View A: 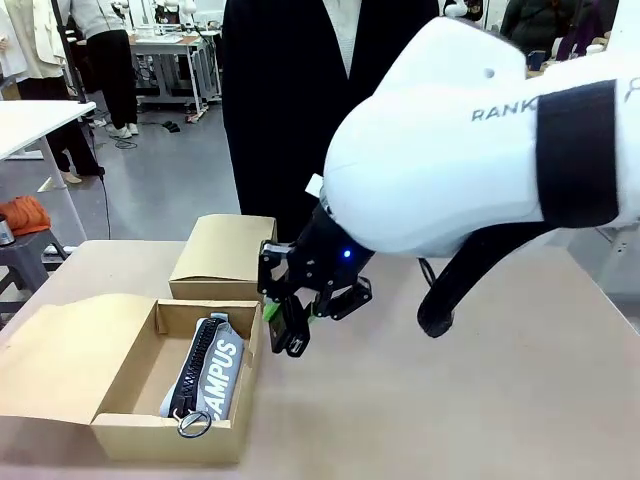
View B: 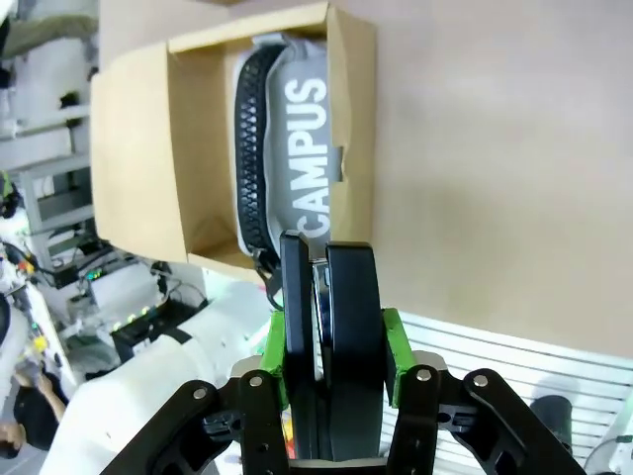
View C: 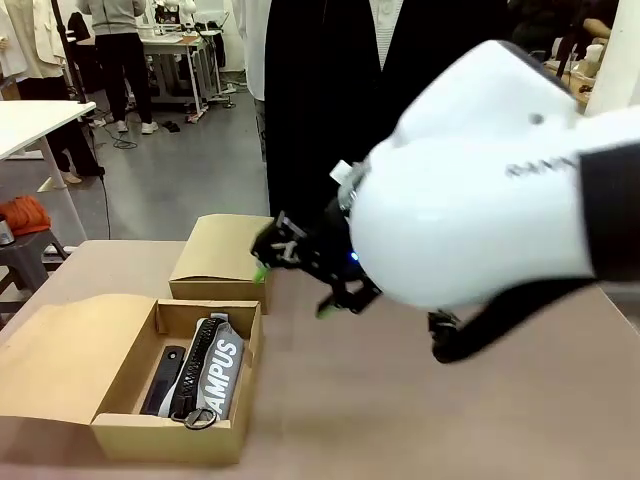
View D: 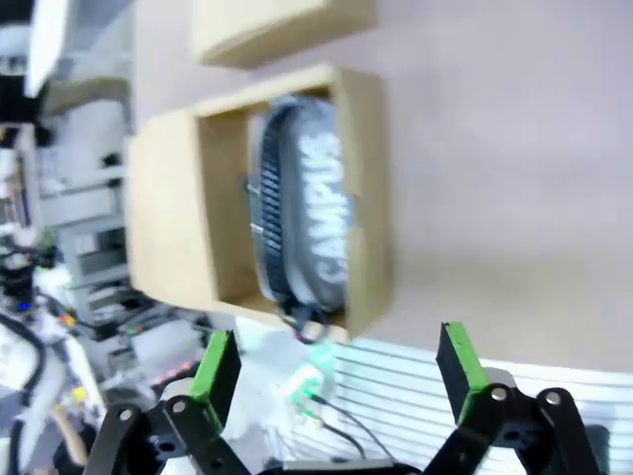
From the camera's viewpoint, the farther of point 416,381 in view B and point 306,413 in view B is point 306,413 in view B.
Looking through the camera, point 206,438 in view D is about 7.7 centimetres away.
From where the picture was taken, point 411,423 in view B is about 8.1 centimetres away.
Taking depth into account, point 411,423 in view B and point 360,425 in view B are 4.4 centimetres apart.
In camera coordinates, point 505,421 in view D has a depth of 8.1 centimetres.
